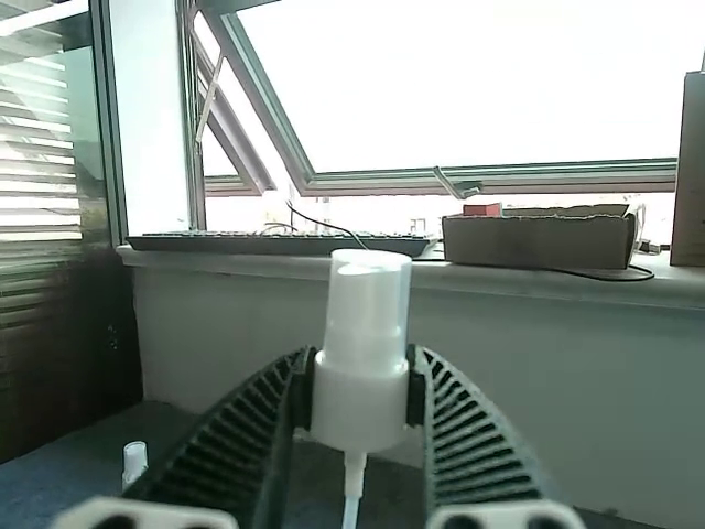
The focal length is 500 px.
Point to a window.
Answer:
[473, 89]

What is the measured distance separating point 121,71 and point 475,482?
0.896 metres

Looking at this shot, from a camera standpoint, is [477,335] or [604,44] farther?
[604,44]

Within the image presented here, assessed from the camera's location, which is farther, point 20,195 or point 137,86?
point 137,86

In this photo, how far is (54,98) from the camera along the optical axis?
0.715 meters

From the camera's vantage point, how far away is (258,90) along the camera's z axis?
41.07 inches

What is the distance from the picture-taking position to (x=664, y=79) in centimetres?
76.1

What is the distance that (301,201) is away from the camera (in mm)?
1160

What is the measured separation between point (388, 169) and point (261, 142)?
13.75 inches

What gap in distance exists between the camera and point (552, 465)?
0.547 meters

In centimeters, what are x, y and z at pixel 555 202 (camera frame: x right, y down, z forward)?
(34.0, -11.2, 88.7)

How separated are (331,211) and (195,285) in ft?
1.450

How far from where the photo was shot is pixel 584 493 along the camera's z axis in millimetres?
535

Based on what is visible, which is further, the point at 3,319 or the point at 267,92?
the point at 267,92

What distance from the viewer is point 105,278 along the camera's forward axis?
79.2 cm

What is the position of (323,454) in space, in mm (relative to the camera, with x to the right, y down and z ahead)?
(-55, 251, 660)

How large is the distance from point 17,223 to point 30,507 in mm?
365

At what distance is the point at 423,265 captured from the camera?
1.769 feet
